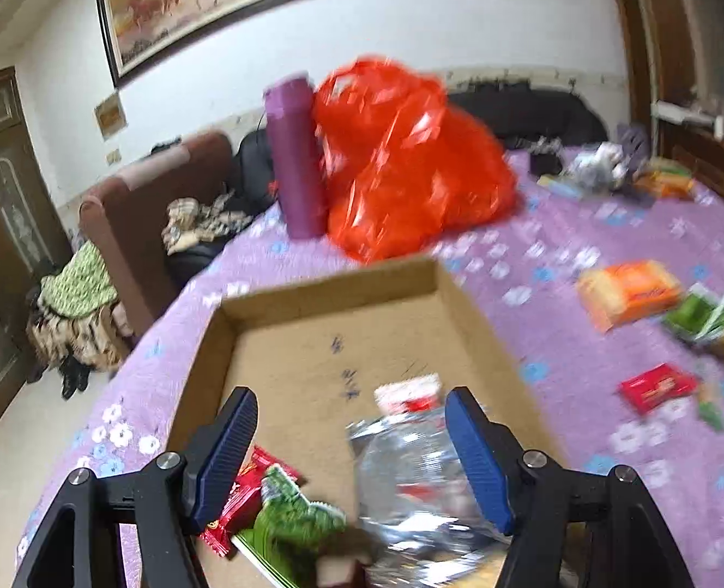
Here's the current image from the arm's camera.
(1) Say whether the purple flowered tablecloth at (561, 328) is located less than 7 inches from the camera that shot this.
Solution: no
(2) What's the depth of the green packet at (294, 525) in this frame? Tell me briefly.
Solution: Close to 4.7 inches.
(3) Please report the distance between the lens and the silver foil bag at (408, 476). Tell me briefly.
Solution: Approximately 5.0 inches.
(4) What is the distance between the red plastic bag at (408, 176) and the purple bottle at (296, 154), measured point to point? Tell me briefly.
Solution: I'd say 6.0 inches.
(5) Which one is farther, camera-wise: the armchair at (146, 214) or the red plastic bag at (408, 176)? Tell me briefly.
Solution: That would be the armchair.
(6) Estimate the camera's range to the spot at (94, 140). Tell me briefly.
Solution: About 69.0 inches from the camera.
